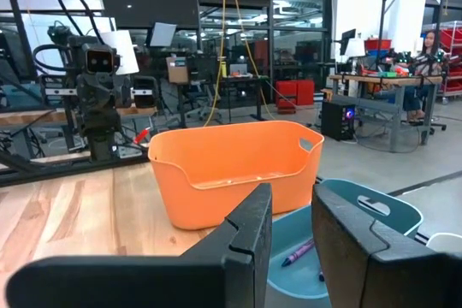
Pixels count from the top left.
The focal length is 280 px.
From the fingertips, the distance to the teal bin seen at (402, 218) comes to 25.9 centimeters.
The fingertips will meet the purple crayon seen at (303, 249) after a gripper-frame move of 2.9 centimeters right, 17.4 centimeters down and 18.0 centimeters forward.
